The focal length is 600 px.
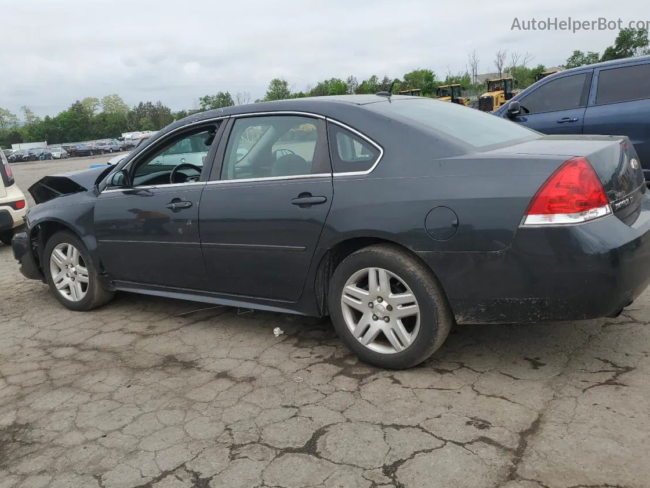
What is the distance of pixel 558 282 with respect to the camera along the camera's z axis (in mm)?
2848

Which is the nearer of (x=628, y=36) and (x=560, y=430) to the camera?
(x=560, y=430)

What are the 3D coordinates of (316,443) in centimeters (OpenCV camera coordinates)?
(-4, 91, 274)

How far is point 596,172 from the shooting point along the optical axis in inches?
115

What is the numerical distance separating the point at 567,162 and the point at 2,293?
18.3ft

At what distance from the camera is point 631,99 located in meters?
7.45

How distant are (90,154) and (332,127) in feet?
218

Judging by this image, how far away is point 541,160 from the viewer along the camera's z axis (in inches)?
115

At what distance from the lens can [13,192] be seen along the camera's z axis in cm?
853

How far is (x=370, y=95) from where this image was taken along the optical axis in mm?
3986

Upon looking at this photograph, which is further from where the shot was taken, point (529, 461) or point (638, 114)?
point (638, 114)

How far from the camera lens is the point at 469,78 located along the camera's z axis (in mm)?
66242

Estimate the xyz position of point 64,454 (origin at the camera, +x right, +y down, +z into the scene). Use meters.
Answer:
(-1.25, 1.00, 2.86)

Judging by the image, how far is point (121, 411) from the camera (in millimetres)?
3249

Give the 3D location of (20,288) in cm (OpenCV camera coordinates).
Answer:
(-316, 46, 624)

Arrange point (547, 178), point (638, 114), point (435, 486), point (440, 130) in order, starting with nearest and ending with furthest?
point (435, 486)
point (547, 178)
point (440, 130)
point (638, 114)

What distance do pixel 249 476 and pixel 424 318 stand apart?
1.21m

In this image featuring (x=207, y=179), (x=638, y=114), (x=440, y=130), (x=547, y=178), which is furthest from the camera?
(x=638, y=114)

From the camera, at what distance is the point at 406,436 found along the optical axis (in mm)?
2724

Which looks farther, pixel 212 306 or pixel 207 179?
pixel 212 306

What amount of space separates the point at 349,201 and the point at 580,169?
1.19 metres

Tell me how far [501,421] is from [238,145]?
236cm

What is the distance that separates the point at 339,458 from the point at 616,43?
62.5 metres
